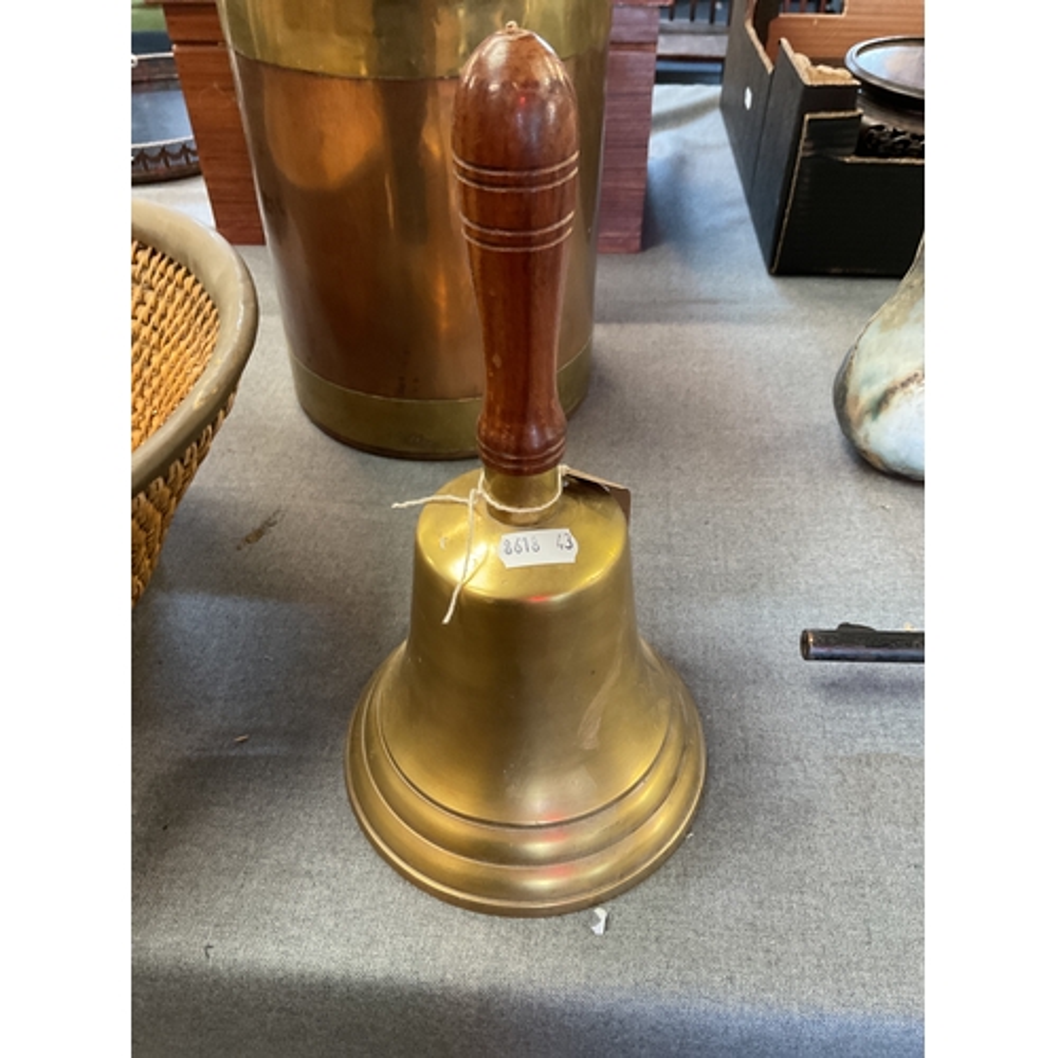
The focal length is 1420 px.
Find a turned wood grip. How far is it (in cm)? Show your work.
Location: (517, 235)
Edge pixels: (513, 24), (521, 472)
Span in the image = sqrt((521 - 513)^2 + (472 - 24)^2) = 448 px
Real span ≈ 12.2 cm
Depth = focal length * real span / span in the image = 1420 * 12.2 / 448 = 38.7 cm
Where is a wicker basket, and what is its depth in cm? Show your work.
Location: (178, 365)
Edge pixels: (136, 602), (191, 221)
Span in the image = sqrt((191 - 136)^2 + (602 - 221)^2) = 385 px
Real span ≈ 15.0 cm
Depth = focal length * real span / span in the image = 1420 * 15.0 / 385 = 55.3 cm
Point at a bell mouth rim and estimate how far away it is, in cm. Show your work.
Location: (536, 877)
Edge pixels: (362, 830), (688, 830)
Span in the image = 688 - 362 = 326 px
Real span ≈ 11.5 cm
Depth = focal length * real span / span in the image = 1420 * 11.5 / 326 = 50.1 cm
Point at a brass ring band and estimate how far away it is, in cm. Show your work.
Location: (413, 413)
Edge pixels: (312, 420), (582, 398)
Span in the image = sqrt((582 - 312)^2 + (420 - 398)^2) = 271 px
Real span ≈ 13.2 cm
Depth = focal length * real span / span in the image = 1420 * 13.2 / 271 = 69.2 cm
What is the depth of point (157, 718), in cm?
56.7
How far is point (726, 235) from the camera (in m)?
0.911
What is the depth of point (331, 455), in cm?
71.1
